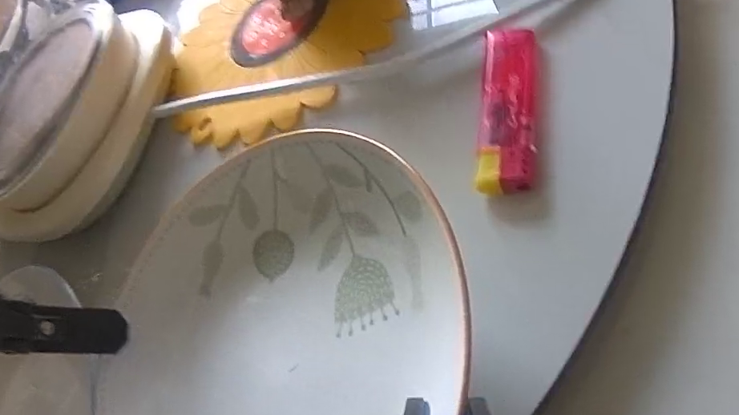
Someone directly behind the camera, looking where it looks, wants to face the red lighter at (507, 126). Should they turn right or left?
right
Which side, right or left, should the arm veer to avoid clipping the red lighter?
left
